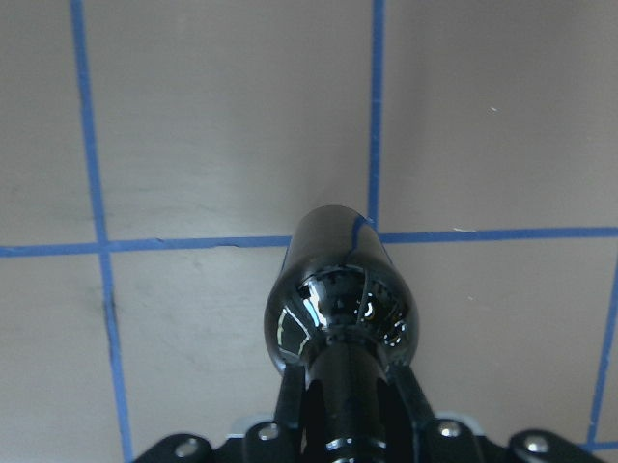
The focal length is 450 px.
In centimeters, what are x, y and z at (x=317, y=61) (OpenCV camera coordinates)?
(0.3, -14.1, 37.0)

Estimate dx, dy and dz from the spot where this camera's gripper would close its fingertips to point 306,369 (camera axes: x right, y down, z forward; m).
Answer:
(-0.014, -0.006, 0.008)

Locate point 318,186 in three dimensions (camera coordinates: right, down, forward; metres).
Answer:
(0.004, -0.039, 0.395)

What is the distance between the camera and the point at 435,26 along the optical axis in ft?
1.208

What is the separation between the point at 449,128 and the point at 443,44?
0.227 ft

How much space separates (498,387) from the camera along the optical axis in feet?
1.481

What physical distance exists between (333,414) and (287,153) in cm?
28.7

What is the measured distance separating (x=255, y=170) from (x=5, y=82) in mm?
214

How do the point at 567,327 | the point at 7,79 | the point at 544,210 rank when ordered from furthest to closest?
the point at 567,327
the point at 544,210
the point at 7,79

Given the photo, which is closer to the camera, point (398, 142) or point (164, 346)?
point (398, 142)

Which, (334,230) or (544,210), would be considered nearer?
(334,230)

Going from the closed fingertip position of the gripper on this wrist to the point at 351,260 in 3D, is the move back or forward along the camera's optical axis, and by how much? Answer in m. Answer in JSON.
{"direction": "forward", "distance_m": 0.038}

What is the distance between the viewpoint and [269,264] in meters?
0.410

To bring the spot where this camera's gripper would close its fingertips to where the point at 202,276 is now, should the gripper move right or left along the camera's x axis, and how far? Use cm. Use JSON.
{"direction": "left", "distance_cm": 11.4}

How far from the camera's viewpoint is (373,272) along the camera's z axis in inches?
7.63

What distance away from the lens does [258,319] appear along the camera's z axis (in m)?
0.422

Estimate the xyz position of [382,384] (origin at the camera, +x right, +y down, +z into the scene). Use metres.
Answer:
(0.023, 0.051, 0.147)

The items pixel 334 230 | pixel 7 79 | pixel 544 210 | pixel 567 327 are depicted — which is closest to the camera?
pixel 334 230

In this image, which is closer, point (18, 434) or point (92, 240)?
point (92, 240)

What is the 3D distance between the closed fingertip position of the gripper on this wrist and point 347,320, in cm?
2.9

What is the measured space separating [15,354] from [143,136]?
0.243 meters

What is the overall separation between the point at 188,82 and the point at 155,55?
1.29 inches

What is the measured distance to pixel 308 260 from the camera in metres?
0.204

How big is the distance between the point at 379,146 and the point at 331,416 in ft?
0.971

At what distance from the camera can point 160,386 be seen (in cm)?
43.4

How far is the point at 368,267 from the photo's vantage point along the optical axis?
0.196m

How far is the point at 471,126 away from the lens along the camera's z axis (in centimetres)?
38.9
